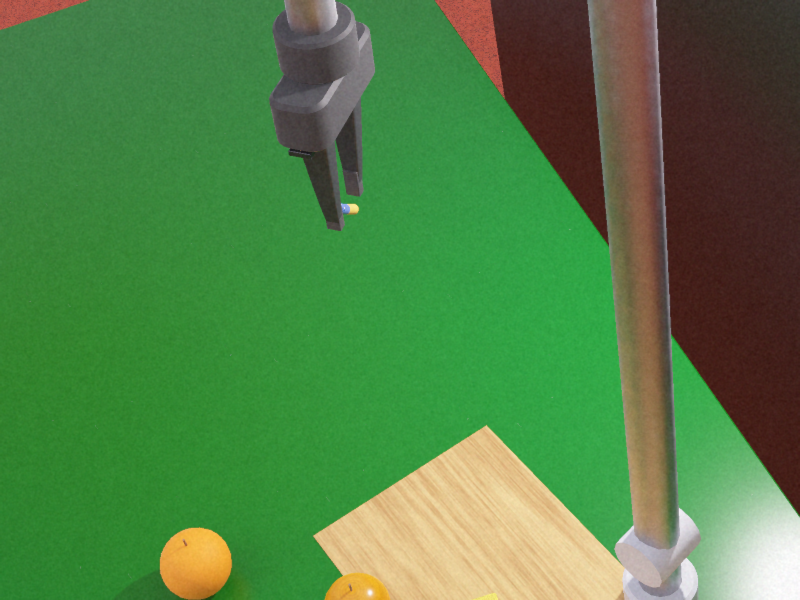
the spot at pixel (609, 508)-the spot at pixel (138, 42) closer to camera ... spot at pixel (609, 508)
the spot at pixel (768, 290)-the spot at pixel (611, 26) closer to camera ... spot at pixel (611, 26)
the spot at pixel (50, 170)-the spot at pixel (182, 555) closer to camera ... spot at pixel (182, 555)
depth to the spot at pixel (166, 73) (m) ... 2.1
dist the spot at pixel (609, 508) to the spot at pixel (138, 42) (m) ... 1.2
